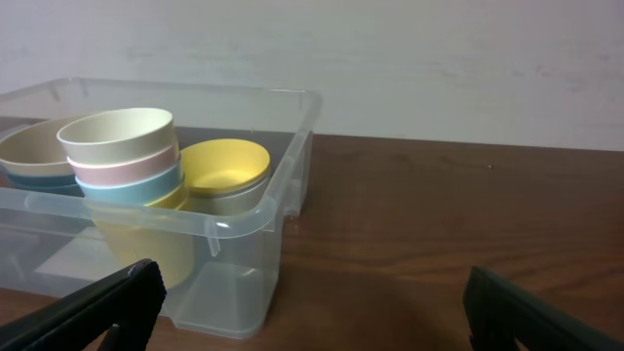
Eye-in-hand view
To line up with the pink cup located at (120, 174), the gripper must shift left.
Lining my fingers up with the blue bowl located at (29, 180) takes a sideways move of 275 mm to the left.
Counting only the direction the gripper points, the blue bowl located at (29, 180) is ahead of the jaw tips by 203 mm.
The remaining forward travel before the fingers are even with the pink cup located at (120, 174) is 119 mm.
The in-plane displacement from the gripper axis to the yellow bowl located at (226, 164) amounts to 114 mm to the left and 94 mm down.
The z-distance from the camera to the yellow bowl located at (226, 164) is 428 mm.
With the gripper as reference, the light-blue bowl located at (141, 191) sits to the left.
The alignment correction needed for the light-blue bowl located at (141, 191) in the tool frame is 119 mm to the left and 32 mm down.
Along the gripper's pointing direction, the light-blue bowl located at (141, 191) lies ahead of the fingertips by 124 mm.
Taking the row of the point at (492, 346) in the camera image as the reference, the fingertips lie above it.
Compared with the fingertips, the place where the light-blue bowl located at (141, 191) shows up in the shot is higher.
